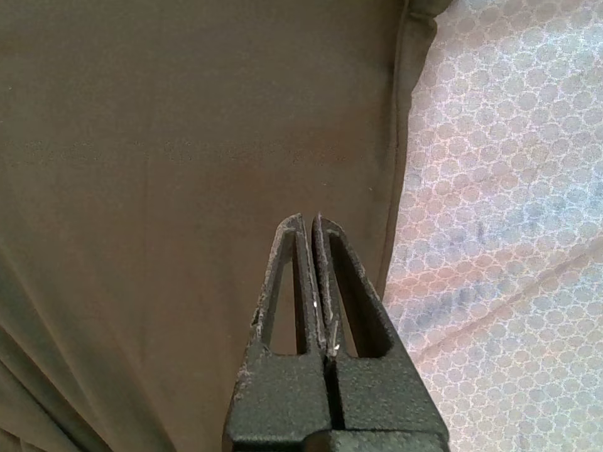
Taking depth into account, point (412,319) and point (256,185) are 10cm apart.
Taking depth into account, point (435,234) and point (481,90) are 6cm apart.
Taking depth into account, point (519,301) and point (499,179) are 6cm apart.
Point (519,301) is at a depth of 19cm.
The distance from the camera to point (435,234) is 19cm.
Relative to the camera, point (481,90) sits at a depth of 17cm.
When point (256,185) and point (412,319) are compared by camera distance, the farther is point (412,319).
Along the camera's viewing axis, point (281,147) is 17cm out.
